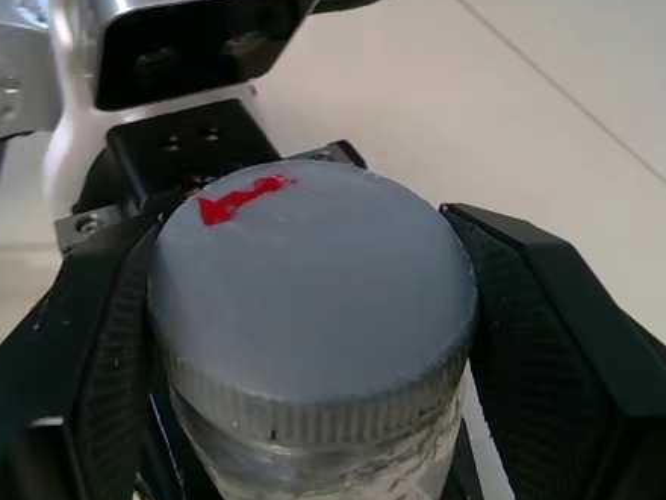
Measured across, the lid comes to 46 mm.
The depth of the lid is 81 mm.
